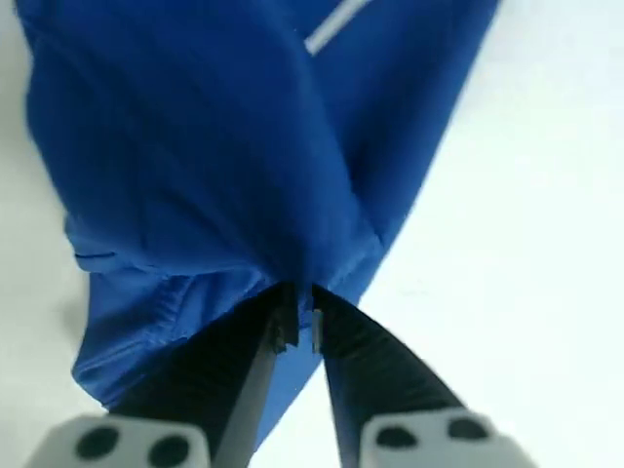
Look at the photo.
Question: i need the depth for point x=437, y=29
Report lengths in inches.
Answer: 5.3

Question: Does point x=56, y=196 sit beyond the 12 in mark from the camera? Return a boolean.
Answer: False

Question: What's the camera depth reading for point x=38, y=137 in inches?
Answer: 5.5

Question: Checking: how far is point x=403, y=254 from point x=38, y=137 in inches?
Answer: 5.2

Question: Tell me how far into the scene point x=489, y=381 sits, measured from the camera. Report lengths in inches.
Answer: 7.8

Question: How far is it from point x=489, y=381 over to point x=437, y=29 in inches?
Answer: 5.9

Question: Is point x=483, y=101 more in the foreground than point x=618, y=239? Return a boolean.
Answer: True

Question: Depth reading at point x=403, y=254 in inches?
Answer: 6.8

